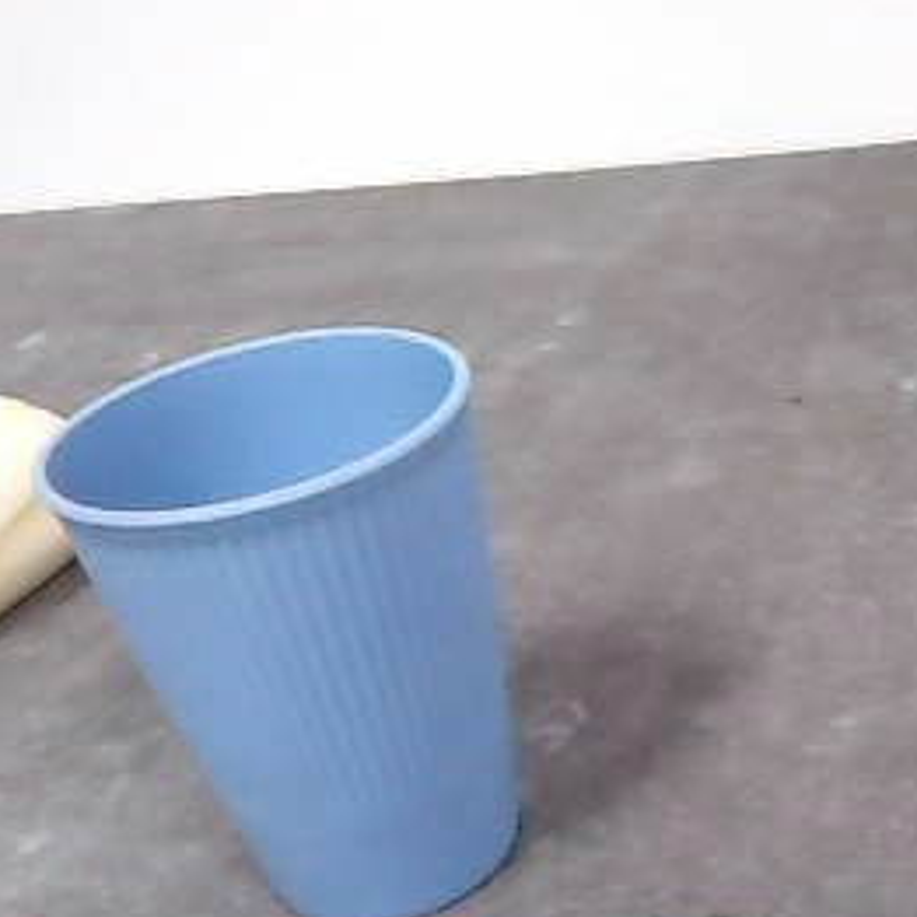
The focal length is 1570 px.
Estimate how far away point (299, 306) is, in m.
0.676
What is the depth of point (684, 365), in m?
0.559
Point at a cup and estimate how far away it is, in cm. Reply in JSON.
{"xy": [267, 502], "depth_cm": 25.4}
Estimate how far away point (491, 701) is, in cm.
31.9
